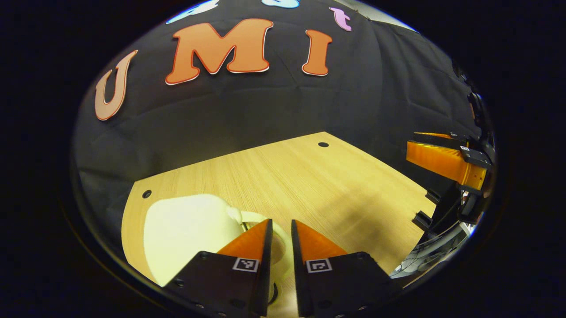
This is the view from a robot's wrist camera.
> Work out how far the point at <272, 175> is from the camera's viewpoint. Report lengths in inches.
Roughly 20.9 inches.
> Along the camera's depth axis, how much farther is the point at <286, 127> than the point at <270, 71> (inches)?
Roughly 8.9 inches.
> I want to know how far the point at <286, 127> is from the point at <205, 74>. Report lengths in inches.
Roughly 18.2 inches.
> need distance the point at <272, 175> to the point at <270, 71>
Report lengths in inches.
Roughly 18.5 inches.
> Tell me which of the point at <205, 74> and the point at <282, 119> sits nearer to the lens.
The point at <205, 74>.
